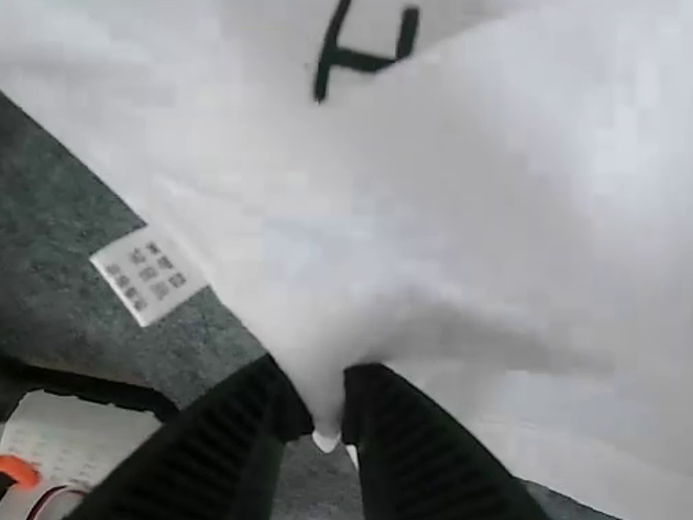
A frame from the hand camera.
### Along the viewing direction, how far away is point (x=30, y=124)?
157 millimeters

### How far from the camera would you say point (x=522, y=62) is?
120 millimeters

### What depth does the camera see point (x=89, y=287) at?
197 millimeters

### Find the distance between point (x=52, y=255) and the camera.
190 millimeters

